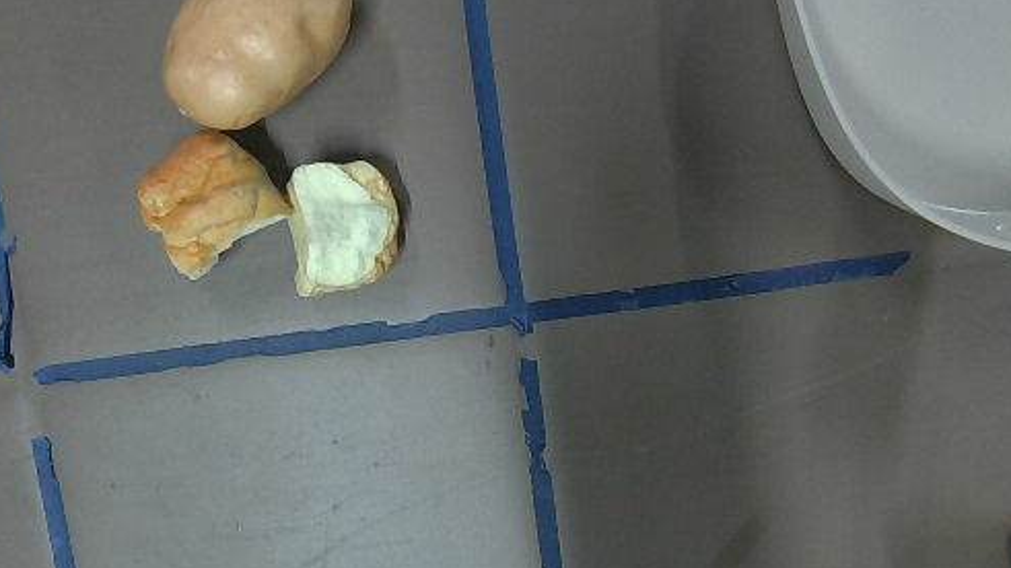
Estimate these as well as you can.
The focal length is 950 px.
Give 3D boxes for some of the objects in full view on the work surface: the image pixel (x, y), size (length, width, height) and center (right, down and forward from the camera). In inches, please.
- bread piece: [344, 223]; [2.2, 1.7, 1.5]; [-2.8, -1.0, 16.8] in

